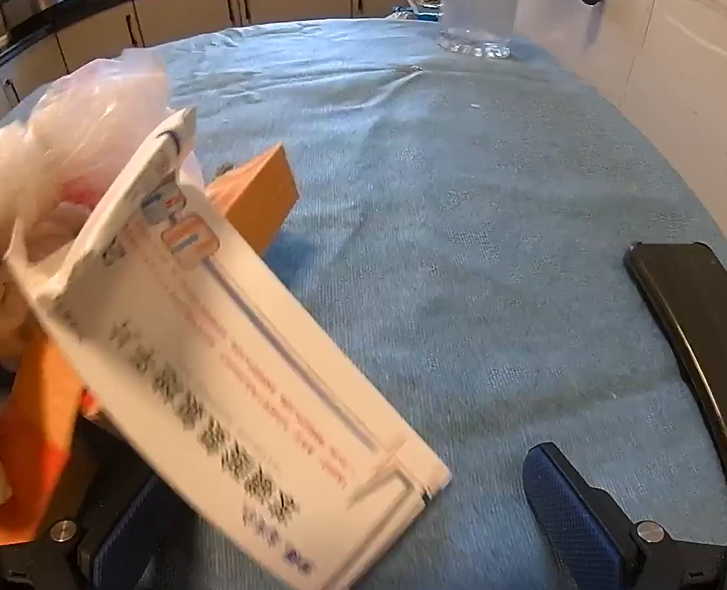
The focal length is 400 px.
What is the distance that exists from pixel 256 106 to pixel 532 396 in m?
0.250

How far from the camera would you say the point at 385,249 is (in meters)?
0.167

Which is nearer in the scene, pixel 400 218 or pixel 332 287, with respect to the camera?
pixel 332 287

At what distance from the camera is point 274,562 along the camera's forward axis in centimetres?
7.3

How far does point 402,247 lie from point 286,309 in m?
0.083

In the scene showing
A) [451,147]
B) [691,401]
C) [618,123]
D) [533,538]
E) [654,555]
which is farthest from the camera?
[618,123]

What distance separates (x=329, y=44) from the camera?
34.8 cm

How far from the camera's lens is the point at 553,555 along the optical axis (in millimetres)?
92

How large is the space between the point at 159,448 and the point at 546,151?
10.03 inches

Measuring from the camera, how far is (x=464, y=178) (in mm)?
202

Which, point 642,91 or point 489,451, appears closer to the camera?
point 489,451

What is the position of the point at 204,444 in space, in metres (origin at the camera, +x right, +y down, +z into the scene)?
(-0.034, 0.031, 0.075)

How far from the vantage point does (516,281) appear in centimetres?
15.8

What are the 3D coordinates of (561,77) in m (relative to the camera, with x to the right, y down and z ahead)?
(0.201, -0.227, 0.331)

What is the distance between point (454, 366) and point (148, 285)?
3.89 inches

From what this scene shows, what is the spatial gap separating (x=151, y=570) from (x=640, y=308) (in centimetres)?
21.6

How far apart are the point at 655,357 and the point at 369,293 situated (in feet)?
0.410

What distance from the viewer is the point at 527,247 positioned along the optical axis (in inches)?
6.72

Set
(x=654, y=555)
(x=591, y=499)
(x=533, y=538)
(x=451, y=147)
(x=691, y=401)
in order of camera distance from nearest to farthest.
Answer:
(x=654, y=555)
(x=591, y=499)
(x=533, y=538)
(x=691, y=401)
(x=451, y=147)

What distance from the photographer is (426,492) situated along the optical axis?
0.096 m

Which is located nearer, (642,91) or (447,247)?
(447,247)

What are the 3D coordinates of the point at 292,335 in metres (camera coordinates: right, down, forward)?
(-0.017, 0.010, 0.094)

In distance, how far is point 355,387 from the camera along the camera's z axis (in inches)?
3.81
